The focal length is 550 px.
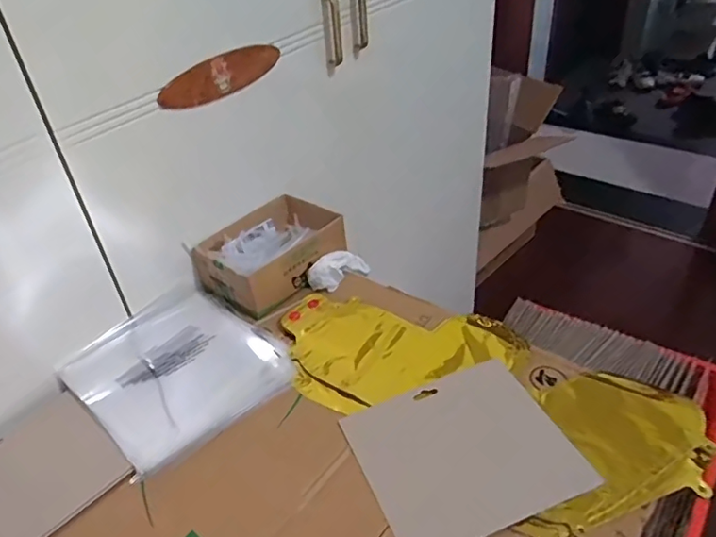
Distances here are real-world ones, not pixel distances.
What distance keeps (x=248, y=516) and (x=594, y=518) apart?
30.8 centimetres

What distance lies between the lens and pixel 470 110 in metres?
1.379

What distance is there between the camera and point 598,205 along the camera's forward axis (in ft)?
8.440

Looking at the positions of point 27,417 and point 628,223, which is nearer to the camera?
point 27,417

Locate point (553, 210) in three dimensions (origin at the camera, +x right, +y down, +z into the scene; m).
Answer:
(0.775, -0.231, 2.306)

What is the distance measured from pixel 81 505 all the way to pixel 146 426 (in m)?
0.098

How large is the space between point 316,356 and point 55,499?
312 millimetres

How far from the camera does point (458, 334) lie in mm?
670

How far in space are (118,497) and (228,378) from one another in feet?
0.555

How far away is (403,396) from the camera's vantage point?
61.4 centimetres

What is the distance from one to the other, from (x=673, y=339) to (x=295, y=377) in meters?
2.156

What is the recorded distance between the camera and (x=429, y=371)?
0.633 metres

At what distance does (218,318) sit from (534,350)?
39.6 centimetres

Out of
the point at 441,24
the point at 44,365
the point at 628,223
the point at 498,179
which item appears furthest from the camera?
the point at 628,223

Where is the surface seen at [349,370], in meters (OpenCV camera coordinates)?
(-0.011, 0.118, 0.639)

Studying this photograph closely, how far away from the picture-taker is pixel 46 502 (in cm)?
52.3

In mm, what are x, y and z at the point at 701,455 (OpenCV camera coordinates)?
(318, 175, 549)

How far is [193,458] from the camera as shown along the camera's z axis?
555 mm

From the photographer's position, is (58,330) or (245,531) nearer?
(245,531)

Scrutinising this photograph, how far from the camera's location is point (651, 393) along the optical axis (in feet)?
2.016

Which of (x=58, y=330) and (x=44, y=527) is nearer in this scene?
(x=44, y=527)

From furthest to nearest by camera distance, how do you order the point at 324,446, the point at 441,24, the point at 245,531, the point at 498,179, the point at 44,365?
the point at 498,179 > the point at 441,24 > the point at 44,365 > the point at 324,446 > the point at 245,531

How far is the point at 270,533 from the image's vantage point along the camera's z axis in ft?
1.639
